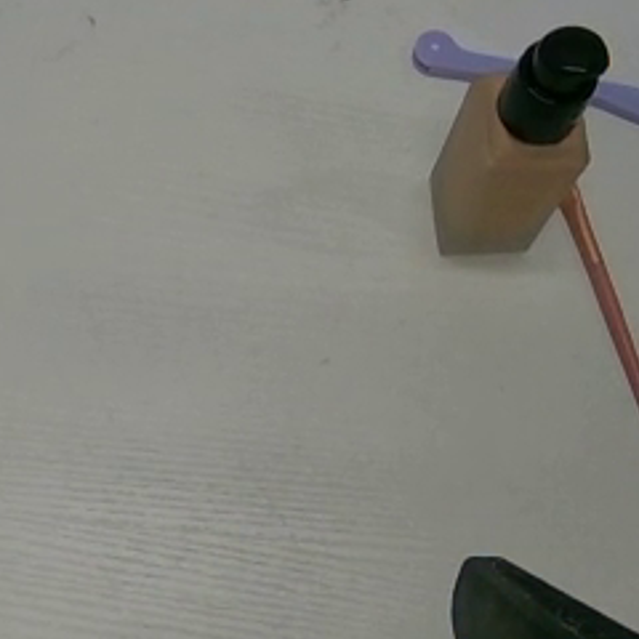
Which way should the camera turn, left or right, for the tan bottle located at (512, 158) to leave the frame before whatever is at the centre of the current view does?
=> Left
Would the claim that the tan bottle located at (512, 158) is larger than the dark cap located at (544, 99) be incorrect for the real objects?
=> No
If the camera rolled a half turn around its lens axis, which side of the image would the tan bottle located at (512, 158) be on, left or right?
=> Left
